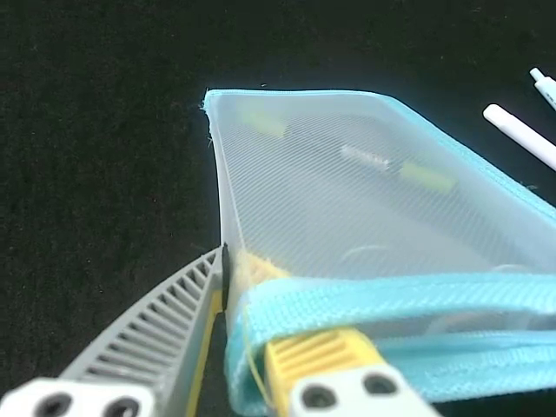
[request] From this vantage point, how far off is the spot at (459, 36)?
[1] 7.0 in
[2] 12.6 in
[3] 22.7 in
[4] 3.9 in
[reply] 2
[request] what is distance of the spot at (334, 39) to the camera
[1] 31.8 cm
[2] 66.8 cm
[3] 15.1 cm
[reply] 1
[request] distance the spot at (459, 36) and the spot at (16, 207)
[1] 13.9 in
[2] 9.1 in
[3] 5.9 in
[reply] 1
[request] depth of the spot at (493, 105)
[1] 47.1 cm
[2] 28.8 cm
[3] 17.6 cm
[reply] 2
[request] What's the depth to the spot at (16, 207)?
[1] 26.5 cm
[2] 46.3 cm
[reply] 1
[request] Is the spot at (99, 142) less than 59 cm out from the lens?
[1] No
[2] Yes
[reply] 2
